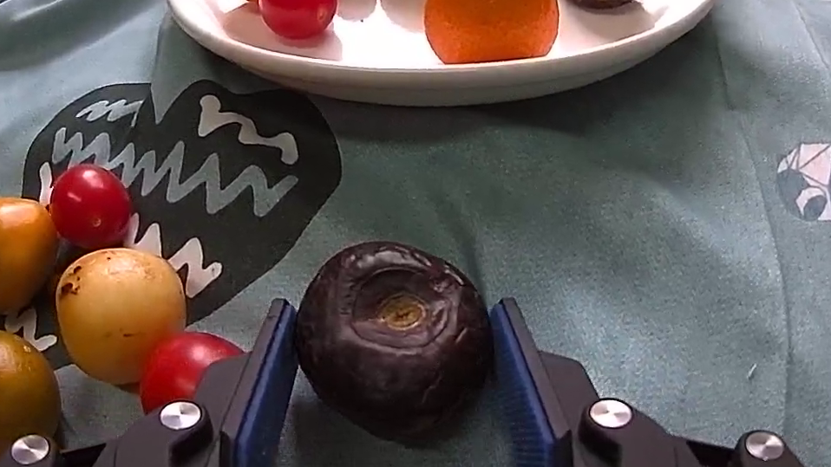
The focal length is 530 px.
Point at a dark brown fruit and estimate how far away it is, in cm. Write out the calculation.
Position in the image: (393, 334)
Edge pixels: (309, 285), (479, 391)
Span in pixels = sqrt((479 - 309)^2 + (391 - 285)^2) = 200 px
Actual span: about 4.4 cm
Depth = focal length * actual span / span in pixels = 530 * 4.4 / 200 = 11.7 cm
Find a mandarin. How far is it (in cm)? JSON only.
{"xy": [489, 6], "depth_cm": 15.7}
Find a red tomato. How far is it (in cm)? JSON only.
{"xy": [89, 202], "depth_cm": 14.9}
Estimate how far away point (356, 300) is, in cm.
11.4
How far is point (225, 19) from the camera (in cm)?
21.3
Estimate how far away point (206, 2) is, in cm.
21.5
